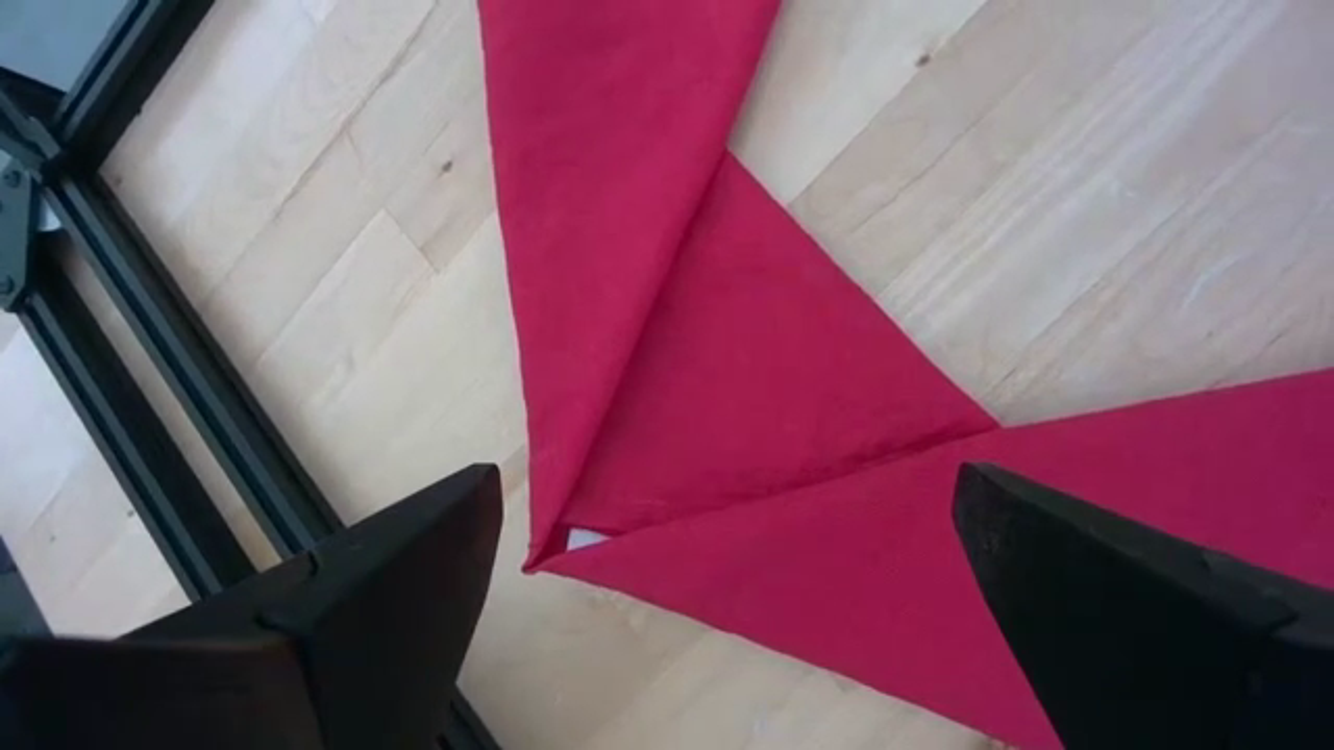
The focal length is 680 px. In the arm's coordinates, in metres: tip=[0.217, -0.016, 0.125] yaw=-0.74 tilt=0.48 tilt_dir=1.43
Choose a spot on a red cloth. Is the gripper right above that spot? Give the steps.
Red cloth: at (753, 430)
Spot straight below the gripper: (811, 450)
Gap right in the image ≈ -0.021 m
Gap up in the image ≈ 0.007 m
Image right, in the arm's axes = (cos(yaw), sin(yaw)) = (cos(-0.74), sin(-0.74)) = (0.738, -0.674)
Image up, in the arm's axes = (-sin(yaw), cos(yaw)) = (0.674, 0.738)
Move = gap right × image right + gap up × image up = -0.021 × (0.738, -0.674) + 0.007 × (0.674, 0.738) = (-0.011, 0.019) m
Goal = tip + move = (0.217, -0.016) + (-0.011, 0.019) = (0.206, 0.003) m
Length of the move = √((-0.011)² + 0.019²) = 0.022 m
Lined up (within 0.02 m)? 0.022 ≥ 0.02, so no
